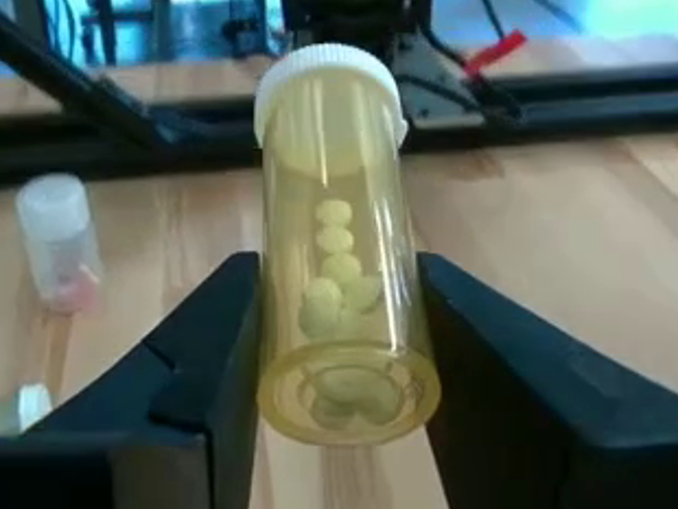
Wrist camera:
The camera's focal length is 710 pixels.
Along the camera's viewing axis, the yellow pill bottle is 3 in out.
